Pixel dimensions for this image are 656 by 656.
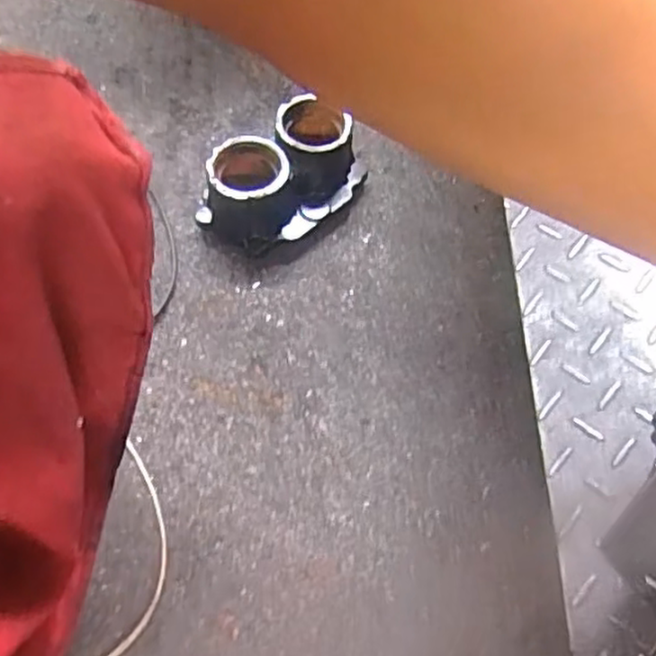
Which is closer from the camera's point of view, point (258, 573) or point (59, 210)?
point (59, 210)

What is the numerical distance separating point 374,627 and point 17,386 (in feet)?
1.287

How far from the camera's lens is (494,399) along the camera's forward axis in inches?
29.07

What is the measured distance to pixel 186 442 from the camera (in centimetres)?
71.7

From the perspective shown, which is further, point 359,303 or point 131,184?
point 359,303

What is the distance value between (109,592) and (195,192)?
46.0 cm

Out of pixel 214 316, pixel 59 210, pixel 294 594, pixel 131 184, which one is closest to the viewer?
pixel 59 210

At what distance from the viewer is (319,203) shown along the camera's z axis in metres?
0.826

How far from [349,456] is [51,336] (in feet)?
1.201

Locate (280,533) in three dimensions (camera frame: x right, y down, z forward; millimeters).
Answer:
(-45, 195, 676)

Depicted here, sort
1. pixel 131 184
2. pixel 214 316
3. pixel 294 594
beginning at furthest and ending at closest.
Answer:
pixel 214 316 → pixel 294 594 → pixel 131 184

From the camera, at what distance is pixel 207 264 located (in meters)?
0.813

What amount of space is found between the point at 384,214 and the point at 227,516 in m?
0.400

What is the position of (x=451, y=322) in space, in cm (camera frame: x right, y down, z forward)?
(13.9, -0.6, 78.8)

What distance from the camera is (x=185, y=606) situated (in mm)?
643

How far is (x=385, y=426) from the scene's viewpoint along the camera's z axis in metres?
0.727

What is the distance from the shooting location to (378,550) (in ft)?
2.206

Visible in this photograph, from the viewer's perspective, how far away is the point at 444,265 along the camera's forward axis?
0.821 m

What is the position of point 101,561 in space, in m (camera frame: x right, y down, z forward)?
(-0.207, 0.213, 0.662)

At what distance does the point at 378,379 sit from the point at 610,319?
12.52 inches

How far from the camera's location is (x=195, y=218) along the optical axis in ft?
2.745

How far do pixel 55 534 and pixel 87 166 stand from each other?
23.7 cm

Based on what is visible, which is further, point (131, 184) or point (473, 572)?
point (473, 572)
